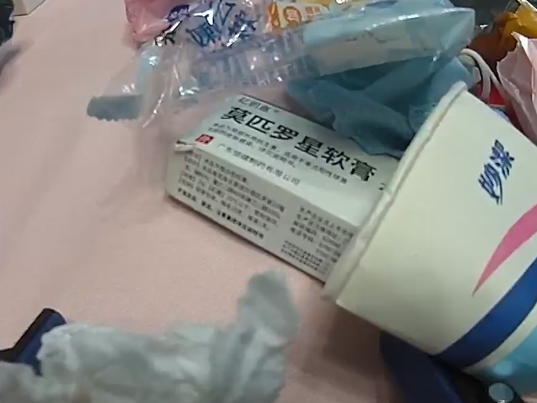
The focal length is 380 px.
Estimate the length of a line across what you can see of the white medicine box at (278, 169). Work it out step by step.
Real size ≈ 5.0 cm
Edge pixels: (242, 237), (305, 120)
Size in the image = √((305 - 242)² + (237 - 120)²) = 133 px
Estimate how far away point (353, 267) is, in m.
0.080
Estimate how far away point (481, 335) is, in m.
0.069
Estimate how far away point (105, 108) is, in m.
0.120
